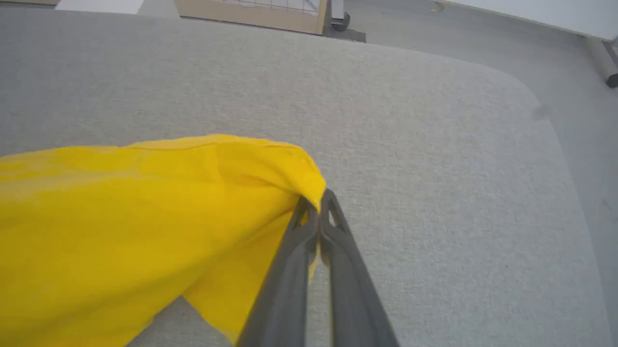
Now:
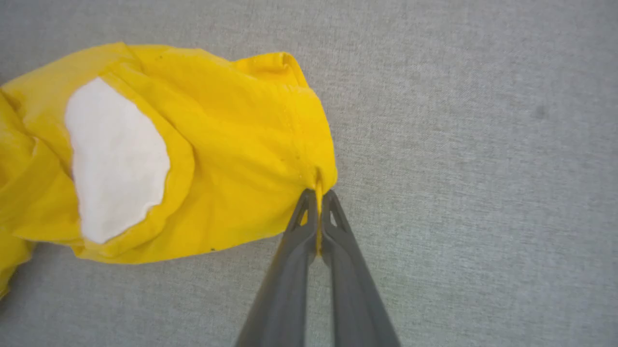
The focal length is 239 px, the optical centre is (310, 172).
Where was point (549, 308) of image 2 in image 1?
out of view
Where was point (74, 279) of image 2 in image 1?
out of view
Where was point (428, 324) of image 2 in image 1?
out of view
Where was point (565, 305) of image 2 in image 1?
out of view
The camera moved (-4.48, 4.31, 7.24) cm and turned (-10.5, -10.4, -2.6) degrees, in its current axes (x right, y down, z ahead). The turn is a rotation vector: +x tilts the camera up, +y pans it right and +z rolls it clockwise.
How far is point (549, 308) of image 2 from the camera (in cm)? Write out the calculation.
In image 1: out of view, so can't triangulate
Estimated depth ≈ 12.6 cm
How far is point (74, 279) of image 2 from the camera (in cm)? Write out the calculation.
In image 1: out of view, so can't triangulate
Estimated depth ≈ 13.7 cm
